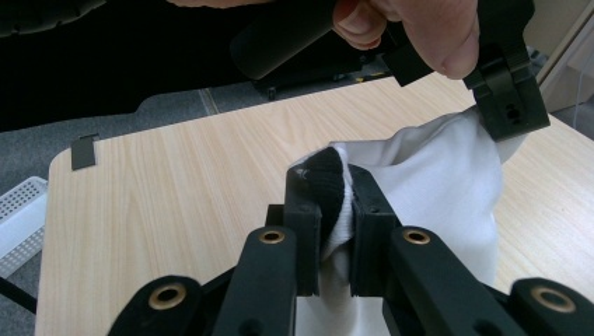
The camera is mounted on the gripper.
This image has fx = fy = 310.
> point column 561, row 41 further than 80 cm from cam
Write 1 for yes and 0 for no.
1
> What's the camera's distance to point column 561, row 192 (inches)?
12.5
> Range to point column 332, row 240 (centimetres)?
8.3
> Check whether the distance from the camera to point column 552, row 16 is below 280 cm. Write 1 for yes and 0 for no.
1
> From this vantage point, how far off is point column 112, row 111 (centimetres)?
116.5
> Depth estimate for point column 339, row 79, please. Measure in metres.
1.606
